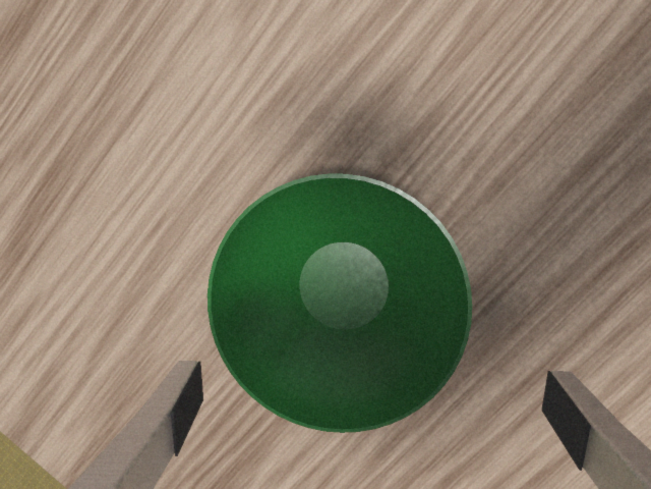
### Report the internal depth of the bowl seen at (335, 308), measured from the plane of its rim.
1.6 inches

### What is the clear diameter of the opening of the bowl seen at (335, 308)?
4.3 inches

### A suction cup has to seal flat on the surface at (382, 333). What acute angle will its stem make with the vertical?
43 degrees

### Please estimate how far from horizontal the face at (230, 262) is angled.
60 degrees

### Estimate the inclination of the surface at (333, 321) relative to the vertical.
89 degrees

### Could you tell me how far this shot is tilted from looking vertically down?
11 degrees

